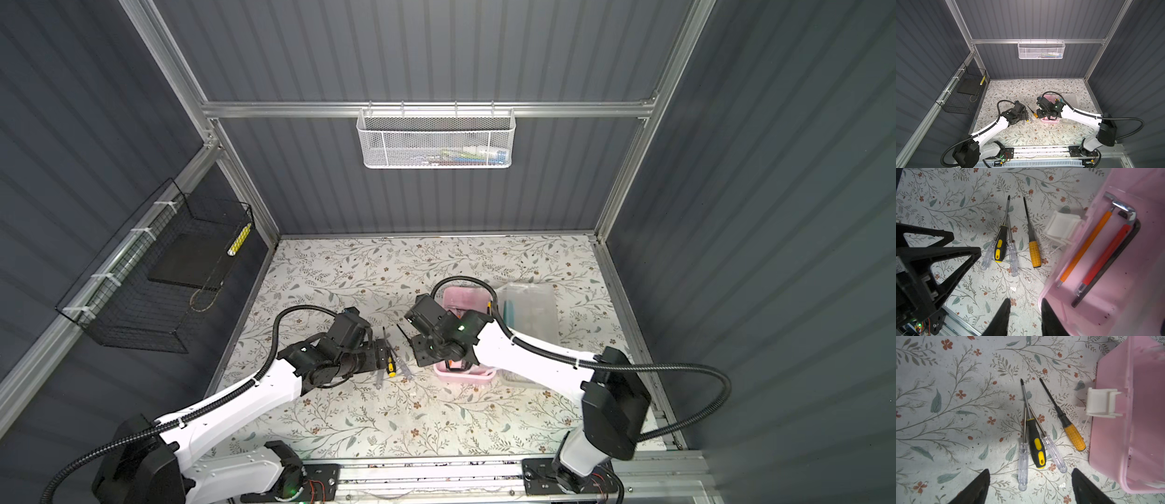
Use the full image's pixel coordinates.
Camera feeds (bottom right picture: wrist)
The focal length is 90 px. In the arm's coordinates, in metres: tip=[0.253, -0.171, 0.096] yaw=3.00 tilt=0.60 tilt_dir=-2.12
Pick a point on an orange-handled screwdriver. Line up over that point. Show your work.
Orange-handled screwdriver: pixel (1074, 438)
Where the gripper would land: (1018, 453)
Offset right in the image: about 0.109 m
Offset up in the image: about 0.025 m
Image right, in the arm's axes = (cos(yaw), sin(yaw)) = (cos(3.00), sin(3.00)) = (-0.990, 0.141)
Image up, in the arm's axes = (-sin(yaw), cos(yaw)) = (-0.141, -0.990)
Move = offset right * image right + offset up * image up = 0.109 * (-0.990, 0.141) + 0.025 * (-0.141, -0.990) = (-0.111, -0.009) m
Target = tip + move = (0.253, -0.171) + (-0.111, -0.009) = (0.142, -0.180) m
Distance to move = sqrt((-0.111)^2 + (-0.009)^2) = 0.111 m
Lined up already (within 0.02 m)? 0.111 >= 0.02, so no
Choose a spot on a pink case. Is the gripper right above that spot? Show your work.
Pink case: pixel (1107, 444)
Where the gripper would land: (1018, 453)
Offset right in the image: about 0.162 m
Offset up in the image: about 0.013 m
Image right, in the arm's axes = (cos(yaw), sin(yaw)) = (cos(3.00), sin(3.00)) = (-0.990, 0.141)
Image up, in the arm's axes = (-sin(yaw), cos(yaw)) = (-0.141, -0.990)
Move = offset right * image right + offset up * image up = 0.162 * (-0.990, 0.141) + 0.013 * (-0.141, -0.990) = (-0.162, 0.010) m
Target = tip + move = (0.253, -0.171) + (-0.162, 0.010) = (0.091, -0.161) m
Distance to move = sqrt((-0.162)^2 + 0.010^2) = 0.162 m
Lined up (within 0.02 m)? 0.162 >= 0.02, so no
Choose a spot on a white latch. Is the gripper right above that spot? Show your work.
White latch: pixel (1100, 402)
Where the gripper would land: (1018, 453)
Offset right in the image: about 0.144 m
Offset up in the image: about 0.086 m
Image right, in the arm's axes = (cos(yaw), sin(yaw)) = (cos(3.00), sin(3.00)) = (-0.990, 0.141)
Image up, in the arm's axes = (-sin(yaw), cos(yaw)) = (-0.141, -0.990)
Move = offset right * image right + offset up * image up = 0.144 * (-0.990, 0.141) + 0.086 * (-0.141, -0.990) = (-0.155, -0.065) m
Target = tip + move = (0.253, -0.171) + (-0.155, -0.065) = (0.098, -0.236) m
Distance to move = sqrt((-0.155)^2 + (-0.065)^2) = 0.168 m
Lined up (within 0.02 m)? 0.168 >= 0.02, so no
